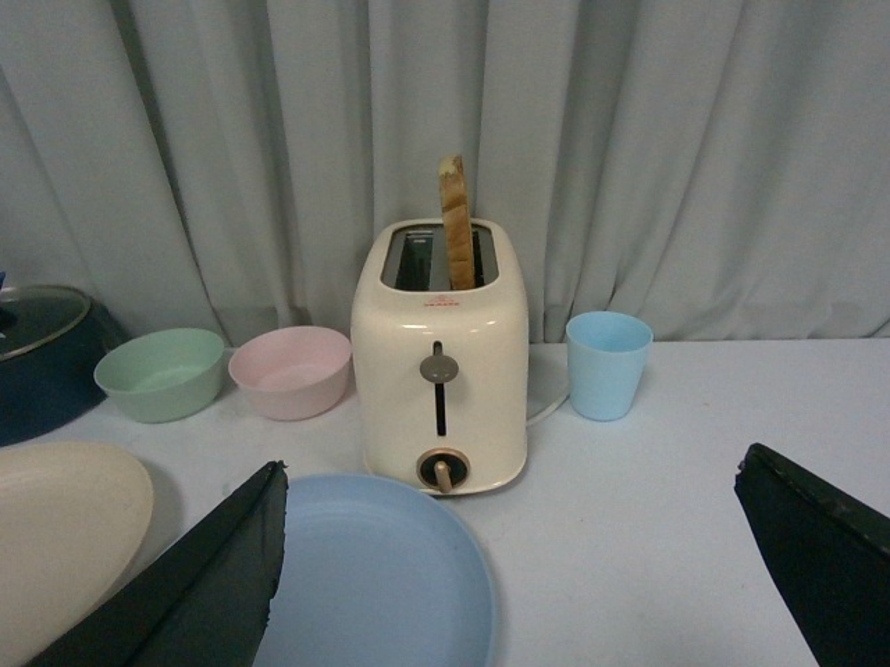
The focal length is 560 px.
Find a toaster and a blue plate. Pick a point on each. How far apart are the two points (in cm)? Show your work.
Toaster: pixel (440, 353), depth ≈ 36.3 cm
Blue plate: pixel (387, 584), depth ≈ 37.0 cm
Offset across the image ≈ 15.9 cm
Depth offset = 37.0 - 36.3 = 0.7 cm
Total distance = sqrt(offset across the image^2 + depth offset^2) = sqrt(15.9^2 + 0.7^2) = 15.9 cm
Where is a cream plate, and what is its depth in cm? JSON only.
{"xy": [75, 499], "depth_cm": 43.6}
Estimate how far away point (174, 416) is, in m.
0.53
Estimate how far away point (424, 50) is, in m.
0.45
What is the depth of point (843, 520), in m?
0.07
